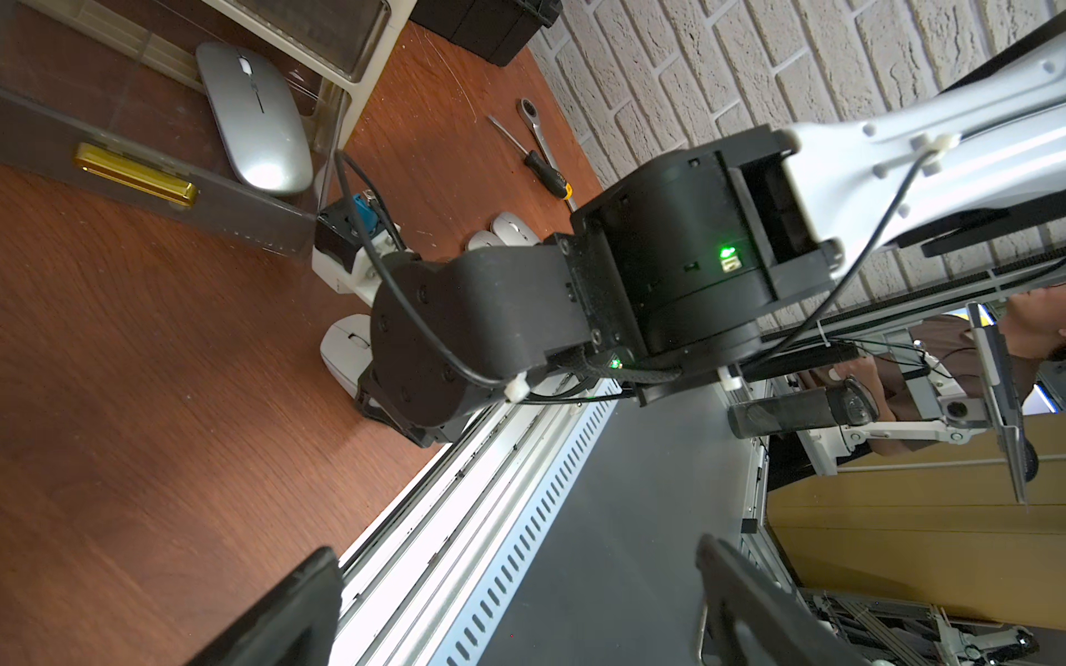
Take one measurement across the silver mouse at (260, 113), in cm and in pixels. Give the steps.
Actual size ≈ 5.5 cm
Opposite edges: (219, 128), (294, 102)
Size in pixels = √((294 − 219)² + (128 − 102)²) = 79 px
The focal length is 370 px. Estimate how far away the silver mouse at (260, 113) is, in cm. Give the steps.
Depth = focal length × actual size ÷ size in pixels = 370 × 5.5 ÷ 79 = 25.8 cm
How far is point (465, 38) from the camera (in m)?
0.499
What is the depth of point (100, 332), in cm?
21.8
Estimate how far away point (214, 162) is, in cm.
27.6
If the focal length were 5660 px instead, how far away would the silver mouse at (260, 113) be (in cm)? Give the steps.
Depth = focal length × actual size ÷ size in pixels = 5660 × 5.5 ÷ 79 = 394.1 cm
